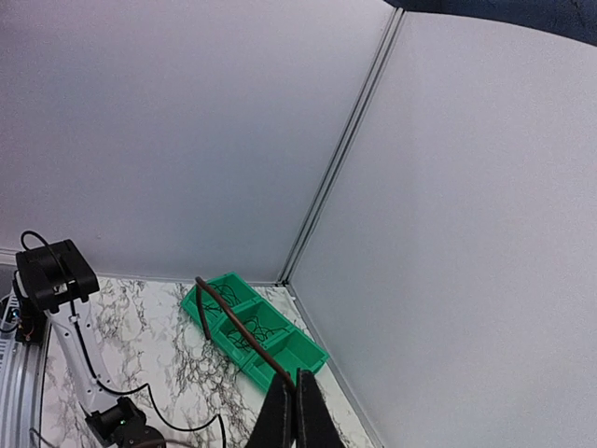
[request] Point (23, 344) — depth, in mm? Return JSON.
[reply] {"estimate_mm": 495}
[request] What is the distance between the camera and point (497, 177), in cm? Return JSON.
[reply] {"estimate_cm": 50.9}
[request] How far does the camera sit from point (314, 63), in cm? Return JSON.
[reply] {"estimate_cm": 77.1}
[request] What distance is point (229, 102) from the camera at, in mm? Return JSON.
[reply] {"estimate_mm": 747}
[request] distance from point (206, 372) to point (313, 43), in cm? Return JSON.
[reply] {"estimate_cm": 84.5}
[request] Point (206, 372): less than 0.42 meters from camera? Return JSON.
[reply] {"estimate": false}
